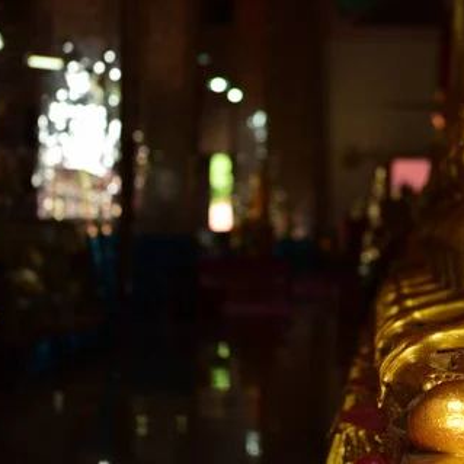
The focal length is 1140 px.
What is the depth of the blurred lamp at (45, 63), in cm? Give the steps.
Opposite edges: (26, 60), (64, 65)
True span ≈ 27.9 cm
Span in the image = sqrt((64 - 26)^2 + (65 - 60)^2) = 38 px
Distance from the camera = focal length * true span / span in the image = 1140 * 27.9 / 38 = 837.0 cm
